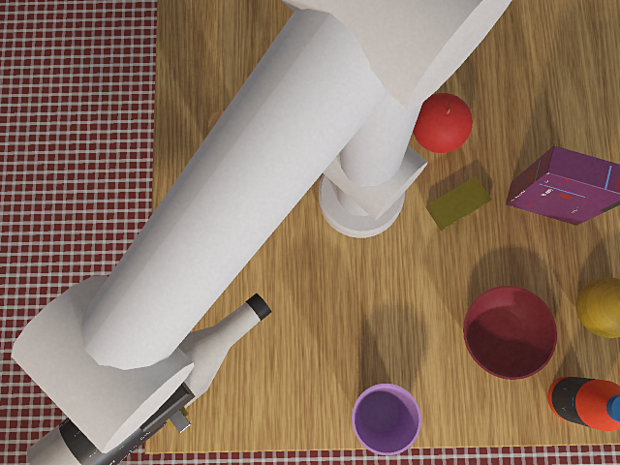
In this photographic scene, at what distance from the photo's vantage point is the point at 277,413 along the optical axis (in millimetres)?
835

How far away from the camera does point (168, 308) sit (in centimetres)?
40.5

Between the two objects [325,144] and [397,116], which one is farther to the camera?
[397,116]

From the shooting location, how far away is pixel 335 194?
0.855m

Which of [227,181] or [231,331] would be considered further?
[231,331]

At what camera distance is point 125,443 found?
2.189 ft

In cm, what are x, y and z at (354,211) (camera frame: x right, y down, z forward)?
(6.0, -2.8, 83.2)

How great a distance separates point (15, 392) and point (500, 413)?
1169 mm

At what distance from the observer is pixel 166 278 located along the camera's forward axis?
39.3 centimetres

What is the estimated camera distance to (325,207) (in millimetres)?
851

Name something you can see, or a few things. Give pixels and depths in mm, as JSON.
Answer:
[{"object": "cup", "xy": [387, 419], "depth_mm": 828}, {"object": "block", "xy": [458, 203], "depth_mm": 863}, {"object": "box", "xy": [567, 186], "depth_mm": 746}, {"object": "bowl", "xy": [510, 332], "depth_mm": 848}]

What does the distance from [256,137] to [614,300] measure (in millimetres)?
623

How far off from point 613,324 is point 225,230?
2.014 feet

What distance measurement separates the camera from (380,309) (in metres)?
0.859

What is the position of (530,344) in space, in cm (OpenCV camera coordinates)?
(29.9, 15.2, 83.6)

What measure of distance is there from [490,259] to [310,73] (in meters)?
0.614

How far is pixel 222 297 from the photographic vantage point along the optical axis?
2.837 ft

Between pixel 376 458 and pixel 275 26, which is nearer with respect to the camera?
pixel 275 26
